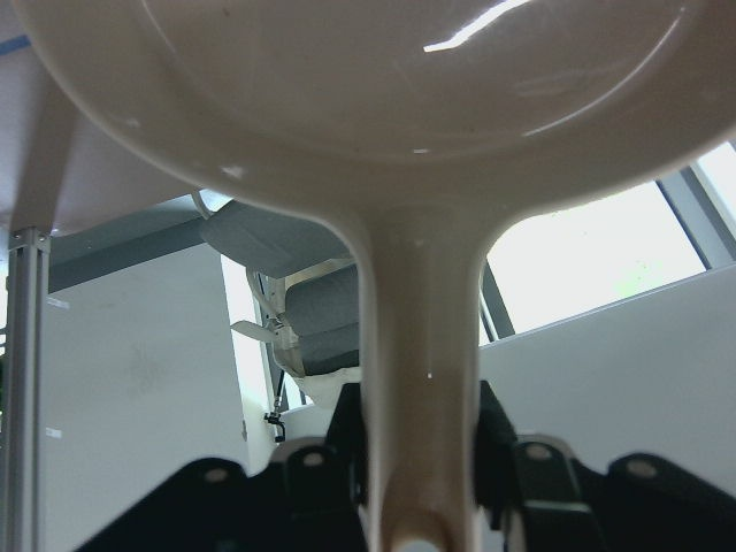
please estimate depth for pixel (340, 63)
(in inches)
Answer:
7.5in.
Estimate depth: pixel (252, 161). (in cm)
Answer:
16.5cm.
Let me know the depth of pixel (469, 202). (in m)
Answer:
0.143m.
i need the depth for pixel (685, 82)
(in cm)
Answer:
16.1cm.
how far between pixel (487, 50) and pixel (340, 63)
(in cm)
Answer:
5.1cm.
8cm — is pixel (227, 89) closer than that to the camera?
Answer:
No.
